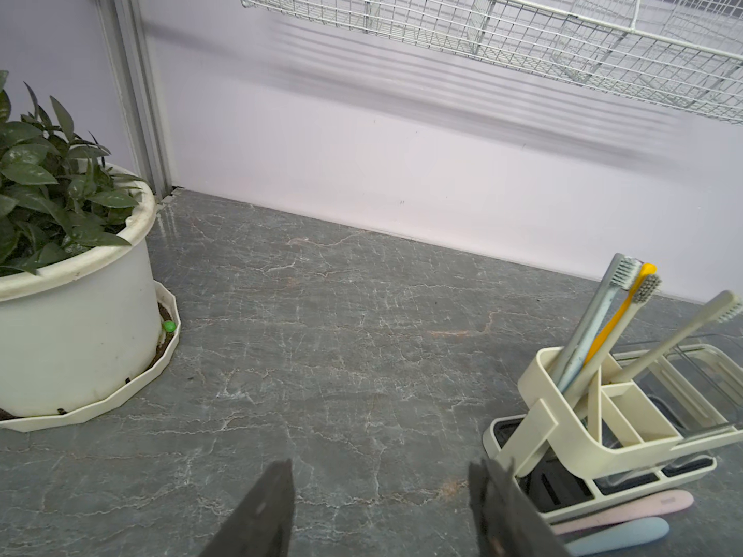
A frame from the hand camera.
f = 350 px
Looking at this frame, how far are the fingertips from the holder at 574,424?
19.2 centimeters
